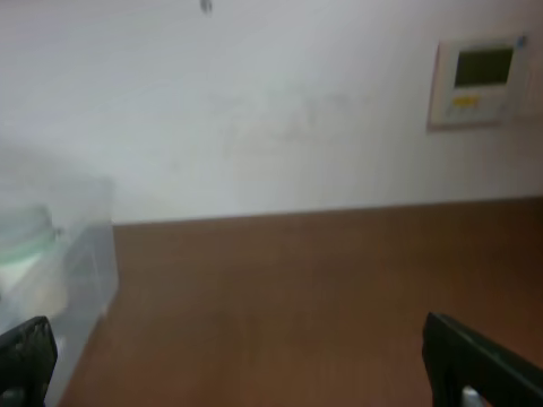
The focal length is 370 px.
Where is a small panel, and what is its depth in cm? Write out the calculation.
Position in the image: (480, 77)
Opposite edges: (434, 80), (522, 80)
Size in the image = 522 − 434 = 88 px
Physical size ≈ 13.8 cm
Depth = focal length × physical size / size in the image = 370 × 13.8 / 88 = 58.0 cm
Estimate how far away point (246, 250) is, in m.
0.532
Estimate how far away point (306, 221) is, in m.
0.609
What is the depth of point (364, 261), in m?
0.481
